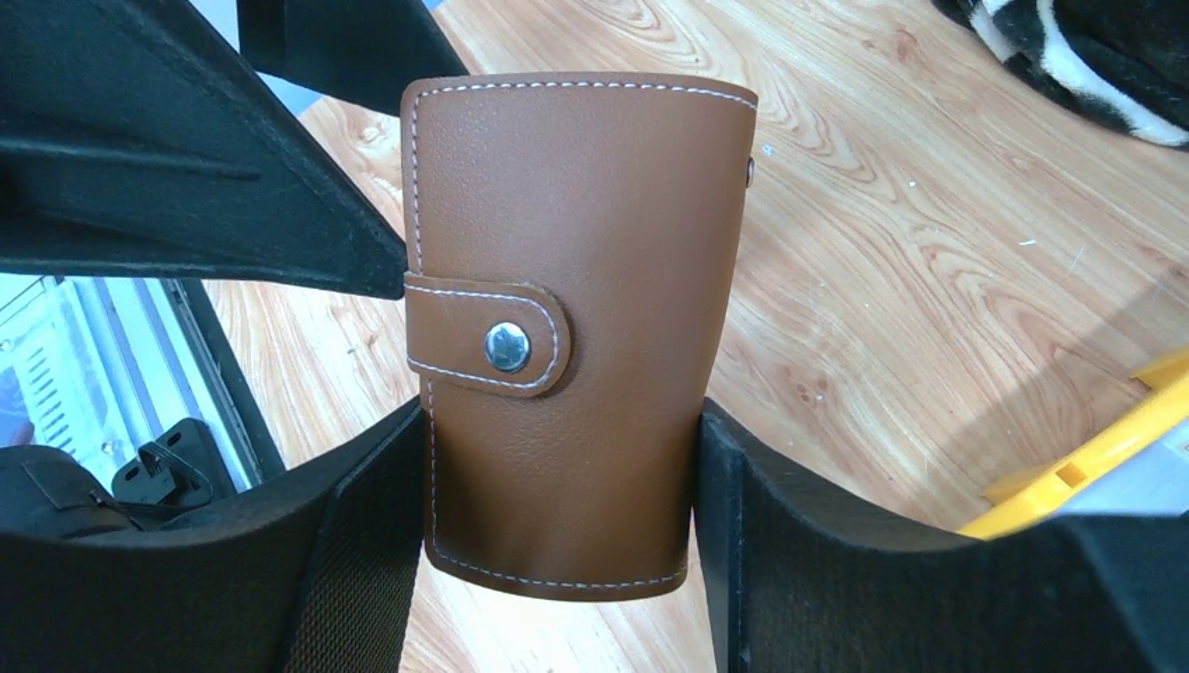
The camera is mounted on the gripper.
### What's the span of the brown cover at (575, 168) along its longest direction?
10.1 cm

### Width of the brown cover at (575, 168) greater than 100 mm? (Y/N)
N

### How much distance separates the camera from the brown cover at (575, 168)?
10.9 cm

